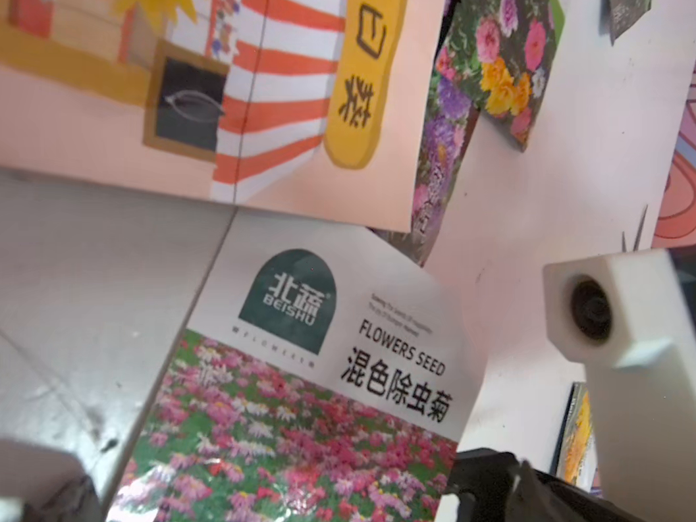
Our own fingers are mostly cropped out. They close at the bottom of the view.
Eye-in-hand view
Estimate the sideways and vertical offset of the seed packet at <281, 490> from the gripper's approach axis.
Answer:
Left 0.4cm, down 3.0cm
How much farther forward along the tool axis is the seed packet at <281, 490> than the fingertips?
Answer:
2.4cm
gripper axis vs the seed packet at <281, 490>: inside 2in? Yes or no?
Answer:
Yes
